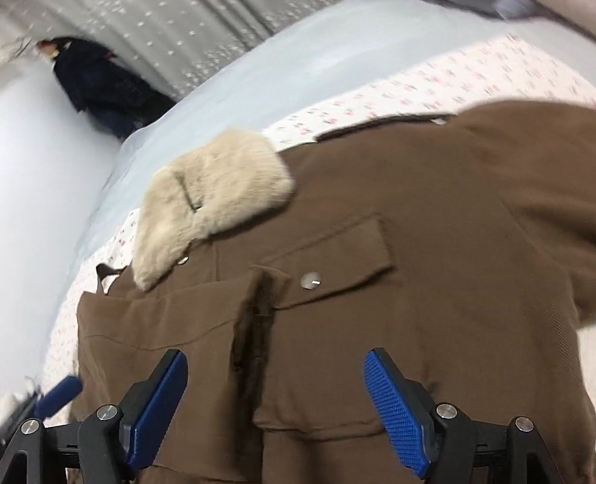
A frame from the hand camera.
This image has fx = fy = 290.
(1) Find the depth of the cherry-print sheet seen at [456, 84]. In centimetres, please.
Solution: The camera is 27.0 cm from the cherry-print sheet seen at [456, 84].
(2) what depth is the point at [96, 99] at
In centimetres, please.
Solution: Its depth is about 160.0 cm.
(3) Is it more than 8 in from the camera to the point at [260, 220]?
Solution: yes
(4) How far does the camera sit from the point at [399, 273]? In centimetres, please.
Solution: The camera is 16.2 cm from the point at [399, 273].
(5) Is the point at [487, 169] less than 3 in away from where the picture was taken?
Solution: no
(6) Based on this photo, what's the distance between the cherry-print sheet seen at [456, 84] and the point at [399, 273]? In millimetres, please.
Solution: It comes to 265 mm.
